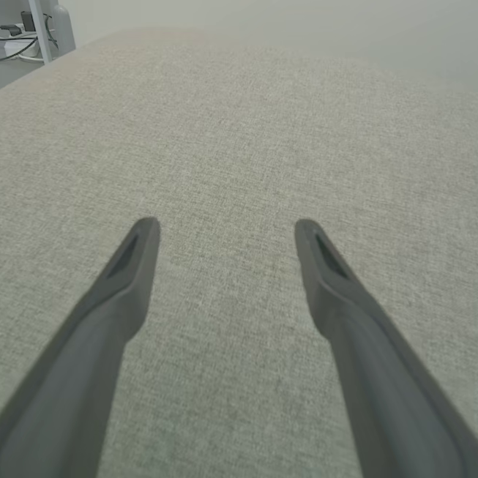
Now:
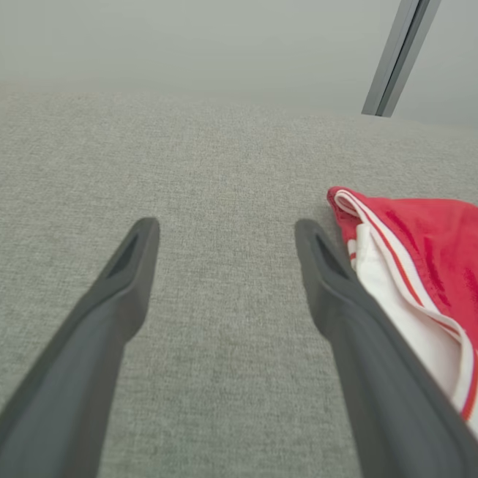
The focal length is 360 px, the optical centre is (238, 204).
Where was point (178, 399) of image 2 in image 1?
[425, 280]
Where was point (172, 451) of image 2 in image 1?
[427, 313]
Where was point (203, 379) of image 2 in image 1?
[442, 271]
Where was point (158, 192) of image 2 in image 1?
[370, 130]
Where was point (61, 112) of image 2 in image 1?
[263, 57]
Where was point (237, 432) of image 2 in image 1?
[477, 313]
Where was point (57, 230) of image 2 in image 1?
[295, 145]
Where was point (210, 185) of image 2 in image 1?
[414, 131]
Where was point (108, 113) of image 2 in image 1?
[303, 63]
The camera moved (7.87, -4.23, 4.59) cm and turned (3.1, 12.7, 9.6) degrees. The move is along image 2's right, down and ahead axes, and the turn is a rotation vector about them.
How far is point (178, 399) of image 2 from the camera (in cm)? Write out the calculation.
In image 1: (425, 280)
Lens distortion: small
With the camera's turn undone = (425, 280) rotated by (-3.1, -12.7, -9.6) degrees = (345, 269)
Disparity in x = 345 - 178 = 167 px
Pixels from centre = 345 - 238 = 107 px
Depth = (focal length * move right - pixels from centre * move ahead) / disparity = (360 * 7.87 - 107 * 4.59) / 167 = (2833.2 - 491.13) / 167 = 2342.07 / 167 = 14.0 cm
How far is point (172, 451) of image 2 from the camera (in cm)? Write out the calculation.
In image 1: (427, 313)
Lens distortion: too large to triangulate
Estimated depth: about 12.6 cm
